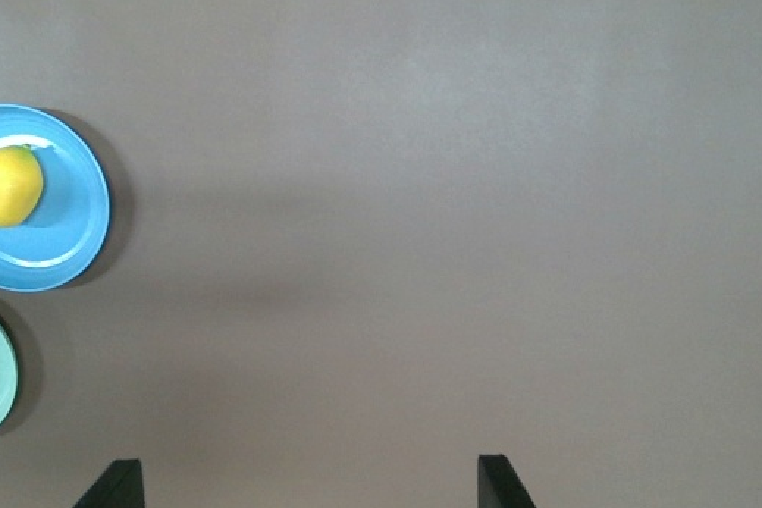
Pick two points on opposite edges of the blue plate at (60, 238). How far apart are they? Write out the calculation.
True span ≈ 20.1 cm
Opposite edges: (16, 104), (16, 291)
Span in pixels = 291 - 104 = 187 px
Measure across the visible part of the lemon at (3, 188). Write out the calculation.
True span ≈ 7.8 cm
Opposite edges: (0, 149), (6, 227)
Span in pixels = √((6 - 0)² + (227 - 149)²) = 78 px
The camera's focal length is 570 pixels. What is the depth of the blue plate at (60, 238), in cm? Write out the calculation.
Depth = focal length · true span / span in pixels = 570 · 20.1 / 187 = 61.3 cm
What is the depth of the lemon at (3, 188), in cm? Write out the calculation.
Depth = focal length · true span / span in pixels = 570 · 7.8 / 78 = 57.0 cm
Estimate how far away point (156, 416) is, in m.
0.67
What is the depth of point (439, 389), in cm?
65.2
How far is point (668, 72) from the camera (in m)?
0.58
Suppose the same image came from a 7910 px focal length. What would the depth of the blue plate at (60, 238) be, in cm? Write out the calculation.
Depth = focal length · true span / span in pixels = 7910 · 20.1 / 187 = 850.2 cm
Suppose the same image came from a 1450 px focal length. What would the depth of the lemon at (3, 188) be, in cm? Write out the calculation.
Depth = focal length · true span / span in pixels = 1450 · 7.8 / 78 = 145.0 cm
